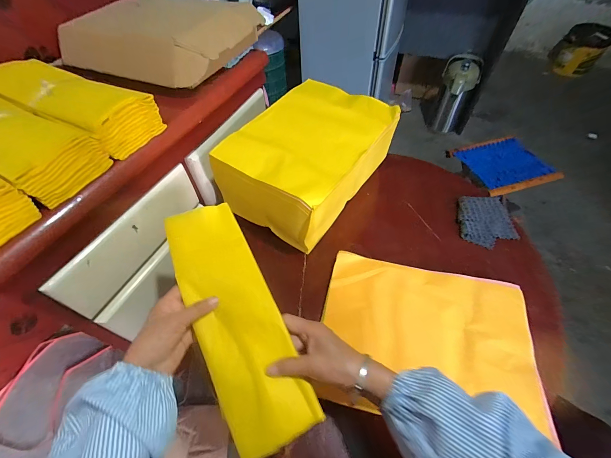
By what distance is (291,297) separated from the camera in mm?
571

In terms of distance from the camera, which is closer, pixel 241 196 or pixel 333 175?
pixel 333 175

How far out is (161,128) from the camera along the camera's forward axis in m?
0.54

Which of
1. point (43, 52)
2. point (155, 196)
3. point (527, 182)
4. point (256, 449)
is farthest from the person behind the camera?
point (527, 182)

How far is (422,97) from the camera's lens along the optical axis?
6.629 ft

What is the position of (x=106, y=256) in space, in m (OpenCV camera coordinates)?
(-0.373, 0.052, 0.532)

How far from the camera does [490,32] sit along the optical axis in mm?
1385

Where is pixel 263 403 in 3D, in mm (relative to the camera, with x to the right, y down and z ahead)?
(-51, 211, 345)

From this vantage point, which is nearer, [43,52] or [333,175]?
[333,175]

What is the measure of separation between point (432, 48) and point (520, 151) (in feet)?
3.28

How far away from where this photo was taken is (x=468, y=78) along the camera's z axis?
1494mm

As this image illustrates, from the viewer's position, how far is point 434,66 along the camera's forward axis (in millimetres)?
1802

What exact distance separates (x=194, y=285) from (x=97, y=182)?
252mm

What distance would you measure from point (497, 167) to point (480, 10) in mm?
914

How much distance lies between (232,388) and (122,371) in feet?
0.42

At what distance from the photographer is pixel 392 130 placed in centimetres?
66.7

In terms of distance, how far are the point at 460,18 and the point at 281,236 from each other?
5.579ft

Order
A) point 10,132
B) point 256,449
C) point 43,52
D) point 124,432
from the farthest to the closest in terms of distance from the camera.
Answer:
1. point 43,52
2. point 10,132
3. point 256,449
4. point 124,432

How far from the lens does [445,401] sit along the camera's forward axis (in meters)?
0.30

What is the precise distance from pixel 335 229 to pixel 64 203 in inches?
19.91

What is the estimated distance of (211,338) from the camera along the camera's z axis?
0.38 m

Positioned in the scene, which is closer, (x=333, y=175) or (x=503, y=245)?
(x=333, y=175)

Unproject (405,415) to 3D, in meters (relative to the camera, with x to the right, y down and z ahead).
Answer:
(0.108, 0.202, 0.308)
